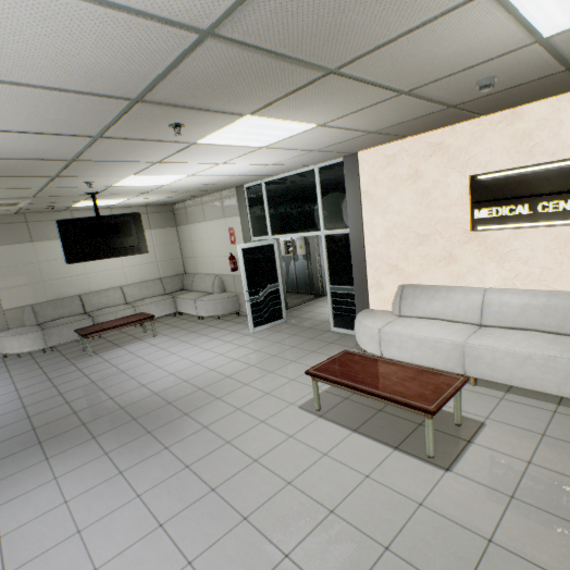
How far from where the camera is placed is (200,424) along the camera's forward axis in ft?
14.0

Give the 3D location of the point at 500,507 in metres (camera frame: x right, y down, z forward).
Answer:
(1.65, 1.70, 2.57)

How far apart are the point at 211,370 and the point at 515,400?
4400 millimetres

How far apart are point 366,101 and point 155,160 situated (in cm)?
276

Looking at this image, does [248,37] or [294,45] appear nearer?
[248,37]

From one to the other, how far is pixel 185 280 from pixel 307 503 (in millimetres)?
9090

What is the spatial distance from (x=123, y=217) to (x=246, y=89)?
5370 millimetres

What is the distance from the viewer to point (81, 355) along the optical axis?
7.76 m

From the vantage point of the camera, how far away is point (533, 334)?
161 inches

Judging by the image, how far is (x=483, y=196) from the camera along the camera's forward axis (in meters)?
4.59

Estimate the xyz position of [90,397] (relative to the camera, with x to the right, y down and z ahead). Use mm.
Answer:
(-3073, 1794, 5470)

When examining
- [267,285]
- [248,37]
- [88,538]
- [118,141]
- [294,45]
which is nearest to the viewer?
[248,37]

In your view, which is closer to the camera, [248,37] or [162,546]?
[248,37]

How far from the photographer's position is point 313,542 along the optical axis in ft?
8.14

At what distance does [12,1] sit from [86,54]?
18.2 inches

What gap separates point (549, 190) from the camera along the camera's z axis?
13.4 ft

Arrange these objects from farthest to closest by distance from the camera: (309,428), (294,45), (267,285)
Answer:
(267,285) > (309,428) > (294,45)

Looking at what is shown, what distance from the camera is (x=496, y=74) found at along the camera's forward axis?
2973 millimetres

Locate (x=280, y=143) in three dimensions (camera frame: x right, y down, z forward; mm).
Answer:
(-60, -1784, 4484)

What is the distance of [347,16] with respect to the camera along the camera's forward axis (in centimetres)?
185

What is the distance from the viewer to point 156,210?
424 inches

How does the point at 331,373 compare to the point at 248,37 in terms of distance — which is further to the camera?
the point at 331,373

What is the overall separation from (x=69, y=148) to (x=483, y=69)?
3.82 meters
